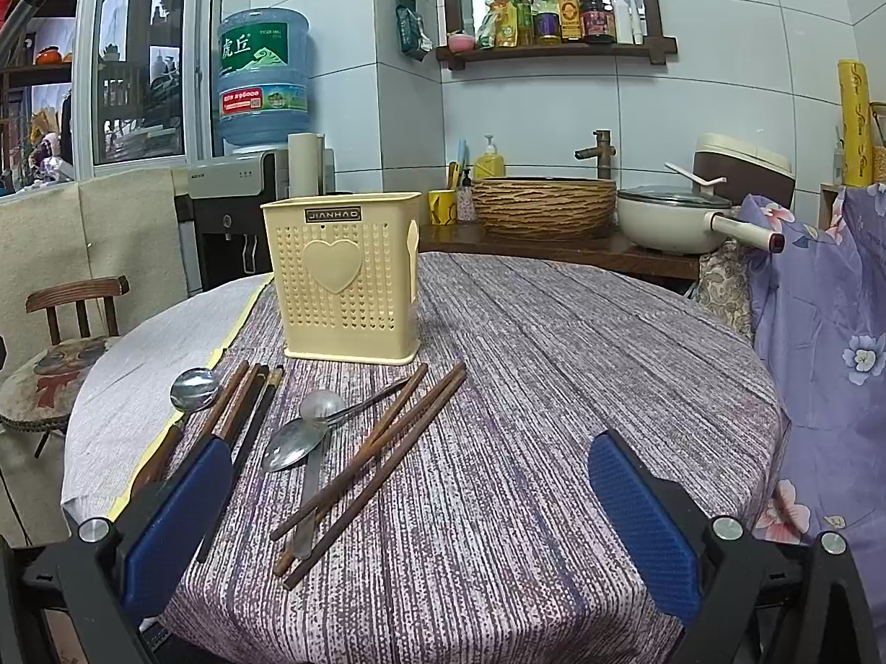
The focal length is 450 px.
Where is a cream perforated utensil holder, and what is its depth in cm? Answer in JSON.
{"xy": [343, 287], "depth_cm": 39.5}
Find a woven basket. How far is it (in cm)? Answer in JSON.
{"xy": [544, 204], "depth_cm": 92.8}
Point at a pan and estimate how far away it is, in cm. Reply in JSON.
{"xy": [674, 222], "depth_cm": 76.3}
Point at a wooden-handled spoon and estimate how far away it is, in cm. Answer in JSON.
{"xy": [190, 395], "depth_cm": 33.2}
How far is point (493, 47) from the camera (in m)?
1.155
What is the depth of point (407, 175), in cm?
123.4
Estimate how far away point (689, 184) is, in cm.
107.2
